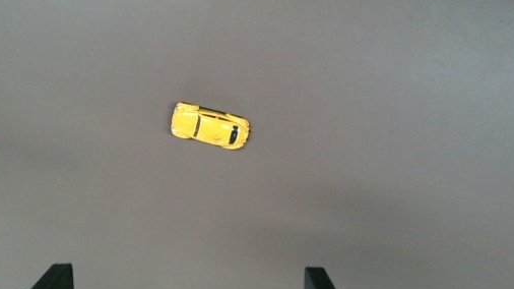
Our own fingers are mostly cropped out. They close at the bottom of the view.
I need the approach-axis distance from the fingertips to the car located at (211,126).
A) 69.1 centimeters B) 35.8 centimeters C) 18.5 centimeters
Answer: B
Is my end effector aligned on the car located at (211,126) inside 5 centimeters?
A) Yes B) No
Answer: A
